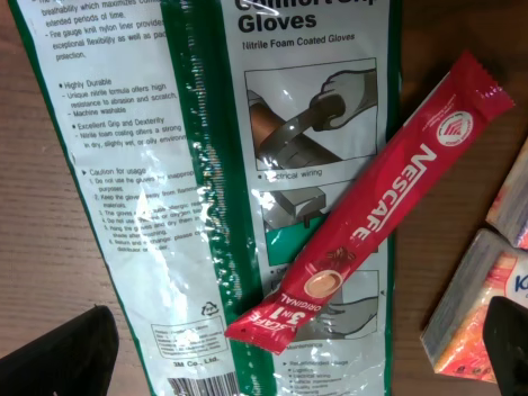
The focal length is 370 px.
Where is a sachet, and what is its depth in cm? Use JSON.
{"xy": [369, 214], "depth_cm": 15.0}
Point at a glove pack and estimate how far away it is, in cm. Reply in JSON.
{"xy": [161, 169], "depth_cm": 14.3}
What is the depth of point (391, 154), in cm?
14.2
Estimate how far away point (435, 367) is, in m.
0.184
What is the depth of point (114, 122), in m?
0.136
